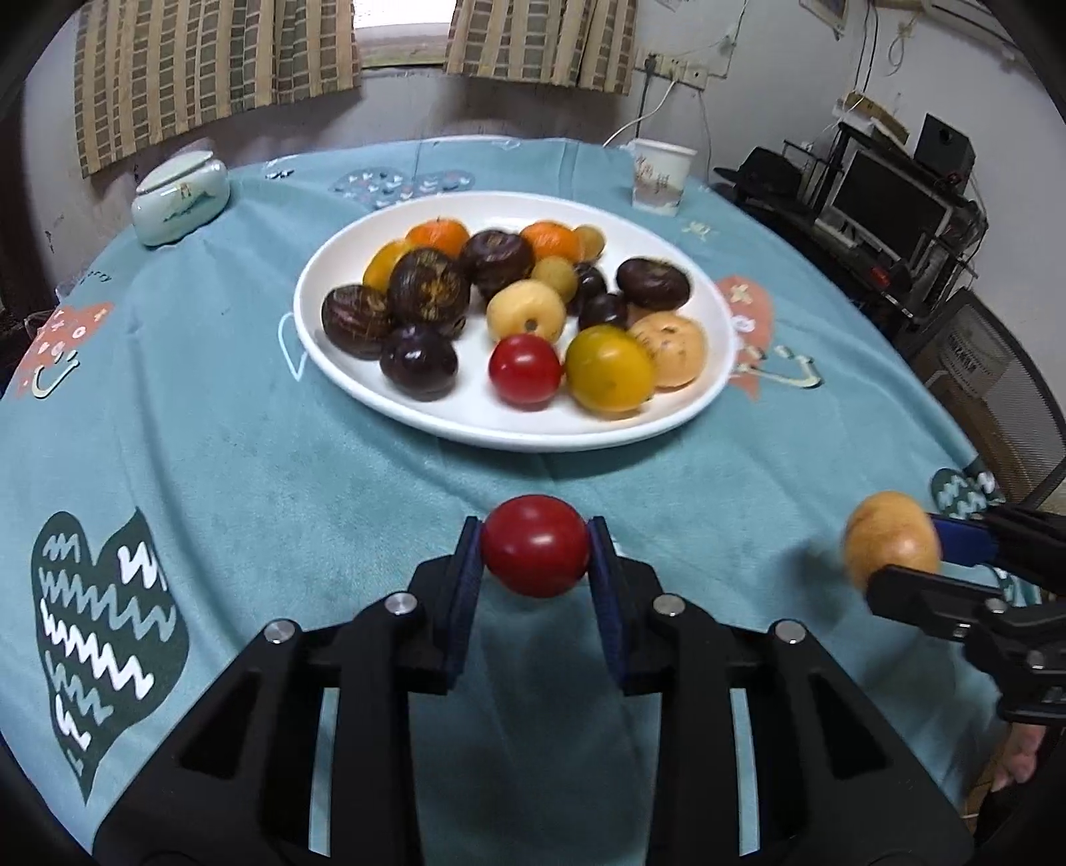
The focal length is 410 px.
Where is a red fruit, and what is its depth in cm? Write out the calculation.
Location: (534, 539)
Endpoints: (481, 546), (588, 546)
Apparent span = 588 − 481 = 107 px
Real span ≈ 3.0 cm
Distance = focal length × real span ÷ apparent span = 410 × 3.0 ÷ 107 = 11.5 cm
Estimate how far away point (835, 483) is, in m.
0.187
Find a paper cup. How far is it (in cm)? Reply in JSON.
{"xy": [660, 166], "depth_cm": 35.8}
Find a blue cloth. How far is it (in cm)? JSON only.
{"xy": [212, 491], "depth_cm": 14.1}
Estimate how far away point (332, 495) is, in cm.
15.3
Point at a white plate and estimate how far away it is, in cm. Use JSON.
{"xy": [472, 413], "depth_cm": 18.1}
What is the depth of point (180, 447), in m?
0.149
